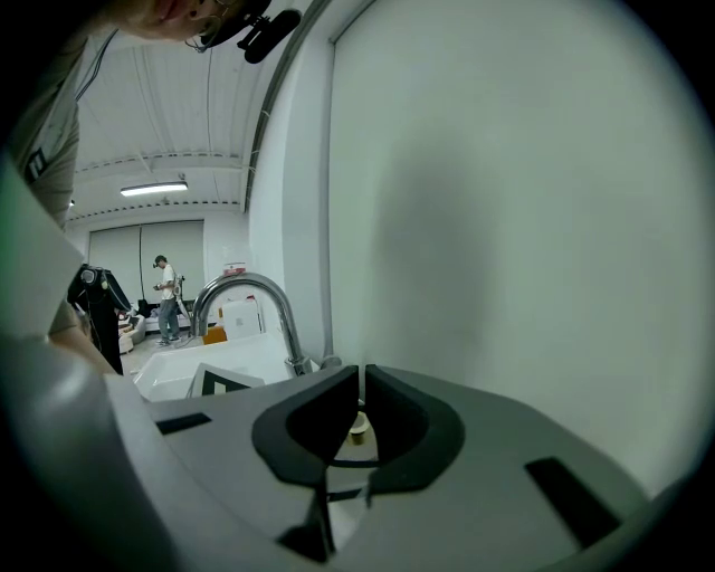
As seen in the photo, which lies farther from the camera: the point at (x=441, y=245) or the point at (x=242, y=180)?
A) the point at (x=441, y=245)
B) the point at (x=242, y=180)
B) the point at (x=242, y=180)
Need depth of the point at (x=478, y=325) from the camera.
A) 0.941 m
B) 0.359 m
C) 0.221 m
D) 0.581 m
C) 0.221 m
Quick one: depth of the point at (x=423, y=165)?
A) 0.432 m
B) 0.161 m
C) 0.098 m
D) 0.263 m
D) 0.263 m
Based on this photo, what's the distance between the point at (x=423, y=165) and the point at (x=488, y=370)?
A) 0.366 m
B) 0.787 m
A) 0.366 m
What is the distance between the camera and the point at (x=488, y=370)?
A) 0.207 m
B) 0.794 m
C) 0.324 m
D) 0.507 m
A) 0.207 m
Which is more close to camera, the point at (x=372, y=259) or the point at (x=327, y=218)?
A) the point at (x=372, y=259)
B) the point at (x=327, y=218)
A) the point at (x=372, y=259)
